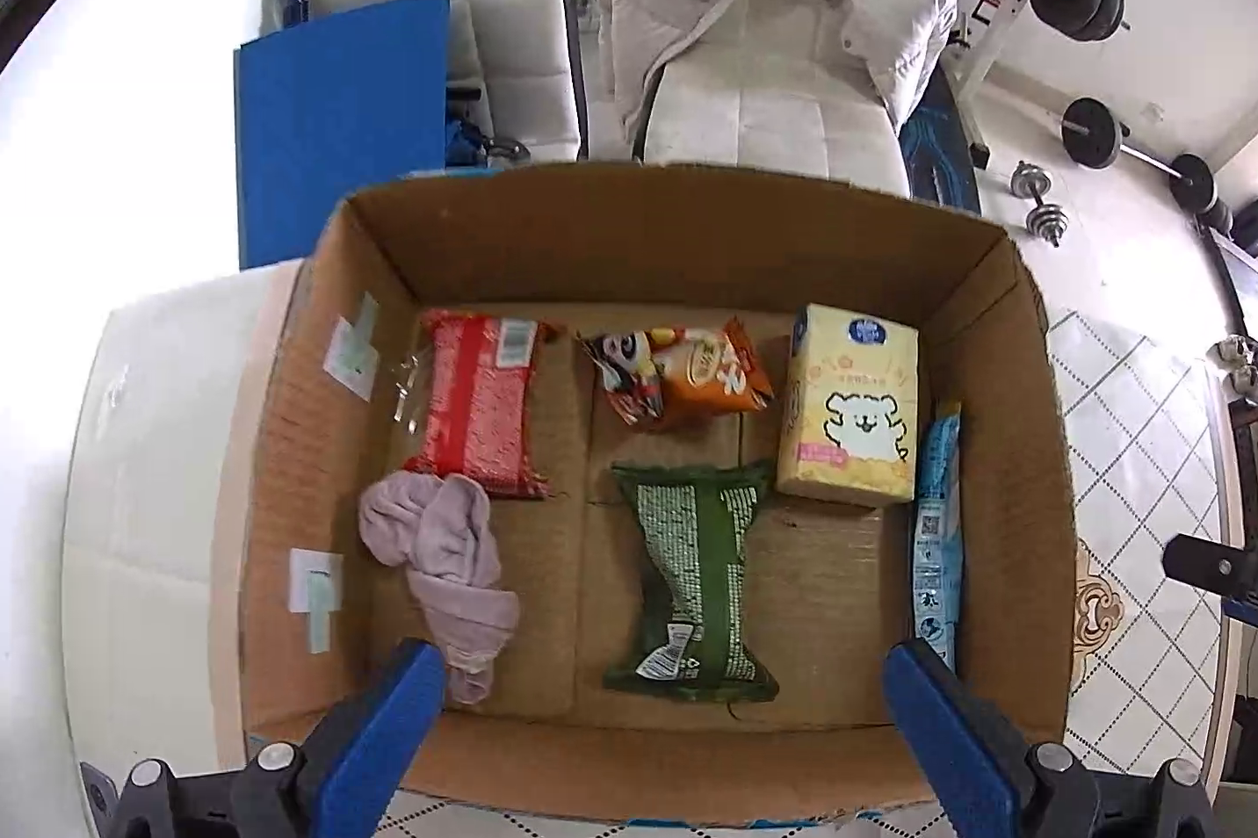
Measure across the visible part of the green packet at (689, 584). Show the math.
Physical size ≈ 11.5 cm
Edge pixels: (687, 466), (691, 700)
Size in the image = √((691 − 687)² + (700 − 466)²) = 234 px
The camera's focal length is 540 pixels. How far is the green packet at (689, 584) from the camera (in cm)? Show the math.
Distance from the camera = focal length × physical size / size in the image = 540 × 11.5 / 234 = 26.5 cm
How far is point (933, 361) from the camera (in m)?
0.296
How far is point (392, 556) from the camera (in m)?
0.228
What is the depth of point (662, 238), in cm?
25.0
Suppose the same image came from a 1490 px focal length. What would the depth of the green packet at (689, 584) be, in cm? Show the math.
Distance from the camera = focal length × physical size / size in the image = 1490 × 11.5 / 234 = 73.2 cm
